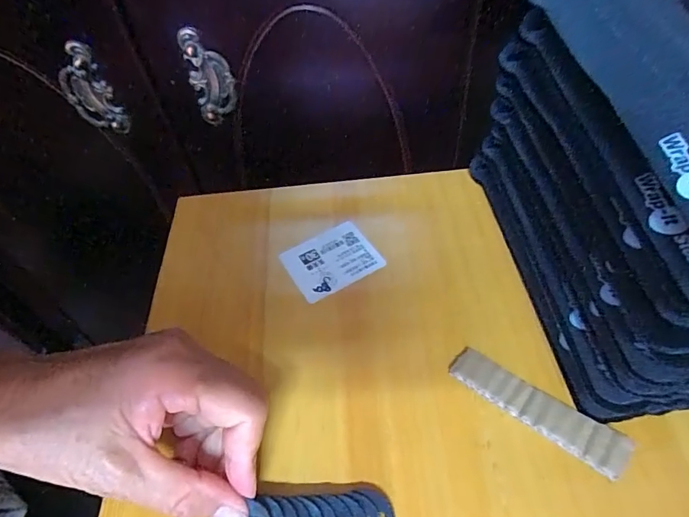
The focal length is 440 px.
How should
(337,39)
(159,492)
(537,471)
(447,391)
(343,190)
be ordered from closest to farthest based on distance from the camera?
1. (159,492)
2. (537,471)
3. (447,391)
4. (343,190)
5. (337,39)

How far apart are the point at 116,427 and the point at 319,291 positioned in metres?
0.143

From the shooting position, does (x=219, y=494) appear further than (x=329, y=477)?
No

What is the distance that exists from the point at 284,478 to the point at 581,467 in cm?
14.1

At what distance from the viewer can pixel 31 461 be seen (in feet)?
0.549

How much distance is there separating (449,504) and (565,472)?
0.185 ft

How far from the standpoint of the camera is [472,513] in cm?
20.3

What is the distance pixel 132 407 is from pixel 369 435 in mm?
114

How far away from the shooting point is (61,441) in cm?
16.8

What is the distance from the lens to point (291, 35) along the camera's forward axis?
0.400 metres

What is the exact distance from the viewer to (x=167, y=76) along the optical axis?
0.407 meters

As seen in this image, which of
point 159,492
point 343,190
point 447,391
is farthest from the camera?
point 343,190

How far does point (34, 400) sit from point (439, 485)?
0.586ft

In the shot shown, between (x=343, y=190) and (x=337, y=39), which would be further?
(x=337, y=39)

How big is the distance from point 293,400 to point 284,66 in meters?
0.319

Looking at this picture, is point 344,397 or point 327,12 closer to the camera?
point 344,397

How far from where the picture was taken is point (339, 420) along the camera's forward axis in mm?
231

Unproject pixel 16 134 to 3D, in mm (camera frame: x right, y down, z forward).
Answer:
(-330, -125, 439)

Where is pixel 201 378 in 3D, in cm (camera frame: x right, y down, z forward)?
(-5.9, 4.9, 18.1)

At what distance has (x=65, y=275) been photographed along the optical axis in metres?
0.546

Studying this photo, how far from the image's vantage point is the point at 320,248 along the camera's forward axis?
31.1 cm

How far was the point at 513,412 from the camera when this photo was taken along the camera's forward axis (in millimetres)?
229

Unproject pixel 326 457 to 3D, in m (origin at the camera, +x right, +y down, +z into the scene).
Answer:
(-0.009, 0.099, 0.220)
